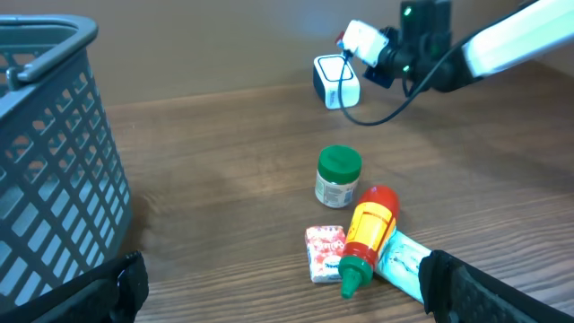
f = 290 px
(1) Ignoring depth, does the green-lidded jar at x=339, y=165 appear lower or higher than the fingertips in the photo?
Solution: Higher.
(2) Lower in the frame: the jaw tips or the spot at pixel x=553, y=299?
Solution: The spot at pixel x=553, y=299.
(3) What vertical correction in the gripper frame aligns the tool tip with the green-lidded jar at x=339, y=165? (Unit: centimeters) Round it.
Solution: Down by 13 cm.
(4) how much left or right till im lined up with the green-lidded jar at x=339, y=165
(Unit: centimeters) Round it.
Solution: Right by 8 cm.
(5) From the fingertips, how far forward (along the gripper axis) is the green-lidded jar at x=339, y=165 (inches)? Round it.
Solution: Approx. 13 in.
